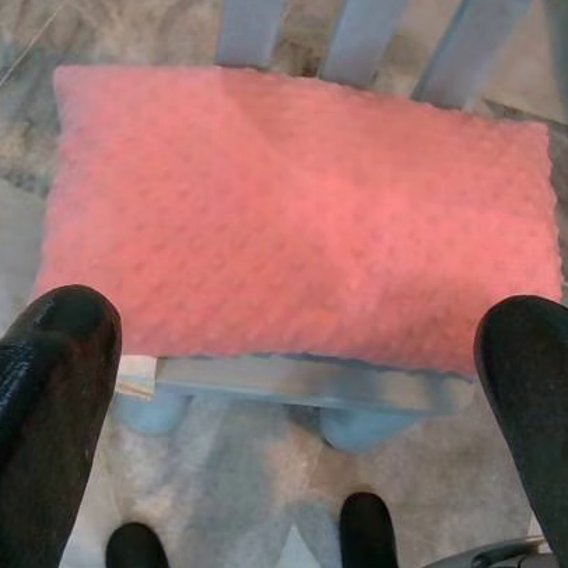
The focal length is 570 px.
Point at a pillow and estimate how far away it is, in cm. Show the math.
Position in the image: (252, 211)
Opposite edges: (48, 204), (555, 232)
Size in the image = √((555 − 48)² + (232 − 204)²) = 508 px
Actual size ≈ 37.3 cm
Depth = focal length × actual size ÷ size in the image = 570 × 37.3 ÷ 508 = 41.9 cm
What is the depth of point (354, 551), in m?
0.655
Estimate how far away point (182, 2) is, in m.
0.846
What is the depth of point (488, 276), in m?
0.408
